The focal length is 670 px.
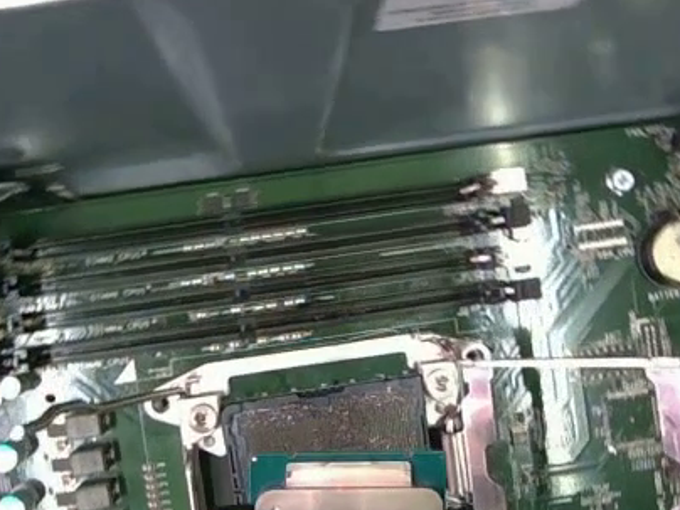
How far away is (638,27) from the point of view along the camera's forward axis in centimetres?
11.7

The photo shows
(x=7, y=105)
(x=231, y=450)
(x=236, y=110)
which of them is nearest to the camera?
(x=7, y=105)

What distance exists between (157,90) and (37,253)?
0.10 meters

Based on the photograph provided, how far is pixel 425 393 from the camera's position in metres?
0.20

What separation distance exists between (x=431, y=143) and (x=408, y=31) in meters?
0.10

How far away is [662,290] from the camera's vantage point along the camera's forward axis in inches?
8.17

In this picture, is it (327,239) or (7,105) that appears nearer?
(7,105)

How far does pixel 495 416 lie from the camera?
0.658 feet

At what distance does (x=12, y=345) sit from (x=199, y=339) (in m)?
0.05

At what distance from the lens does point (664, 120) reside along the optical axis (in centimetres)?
20.7

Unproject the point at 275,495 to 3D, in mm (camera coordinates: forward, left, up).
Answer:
(150, 15, -55)

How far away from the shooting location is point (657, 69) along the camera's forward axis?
0.15 m

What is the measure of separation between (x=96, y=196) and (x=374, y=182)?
0.08m

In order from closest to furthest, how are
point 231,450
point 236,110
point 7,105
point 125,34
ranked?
point 125,34 → point 7,105 → point 236,110 → point 231,450

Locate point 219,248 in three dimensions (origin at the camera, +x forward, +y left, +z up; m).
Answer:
(0.195, 0.035, 0.002)

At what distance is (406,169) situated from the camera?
0.20 meters

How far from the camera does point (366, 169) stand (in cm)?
19.9

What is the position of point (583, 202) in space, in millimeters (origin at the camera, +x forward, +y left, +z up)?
(206, -74, 16)

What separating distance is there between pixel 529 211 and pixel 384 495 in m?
0.09

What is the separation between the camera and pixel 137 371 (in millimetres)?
193

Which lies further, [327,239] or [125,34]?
[327,239]

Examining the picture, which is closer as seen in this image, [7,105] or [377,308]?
[7,105]

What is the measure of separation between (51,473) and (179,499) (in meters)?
0.04
